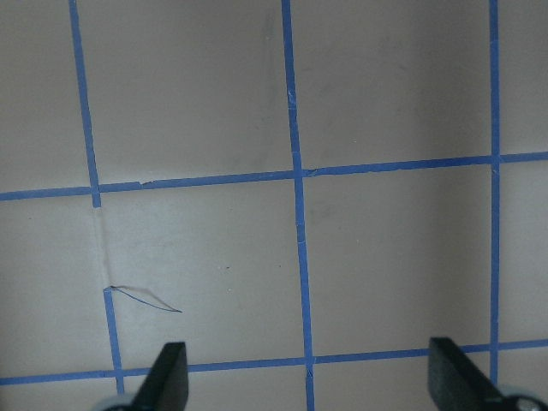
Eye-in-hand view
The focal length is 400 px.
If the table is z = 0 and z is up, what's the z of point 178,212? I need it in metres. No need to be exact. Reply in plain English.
Its height is 0.00 m.
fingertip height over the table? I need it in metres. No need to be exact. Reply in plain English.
The drop is 0.33 m.
